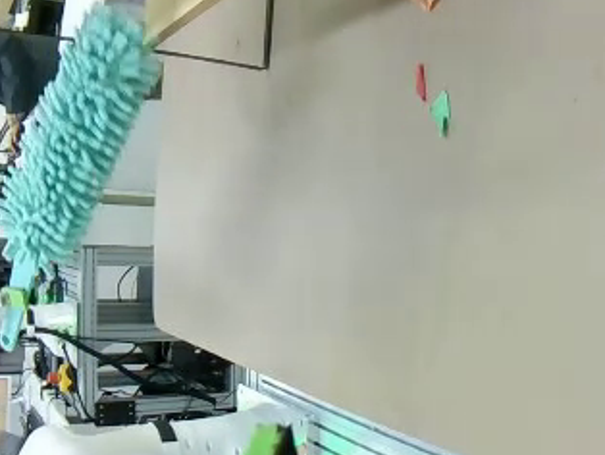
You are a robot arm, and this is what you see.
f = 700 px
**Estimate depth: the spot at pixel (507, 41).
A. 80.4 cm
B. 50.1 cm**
B. 50.1 cm

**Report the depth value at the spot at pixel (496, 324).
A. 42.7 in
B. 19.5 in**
B. 19.5 in

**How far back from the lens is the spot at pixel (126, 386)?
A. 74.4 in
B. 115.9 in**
B. 115.9 in

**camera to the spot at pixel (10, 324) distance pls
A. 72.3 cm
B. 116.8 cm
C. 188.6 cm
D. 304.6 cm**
A. 72.3 cm

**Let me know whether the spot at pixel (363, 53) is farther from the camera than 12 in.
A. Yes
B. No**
A. Yes

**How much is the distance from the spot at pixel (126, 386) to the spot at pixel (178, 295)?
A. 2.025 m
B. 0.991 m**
A. 2.025 m

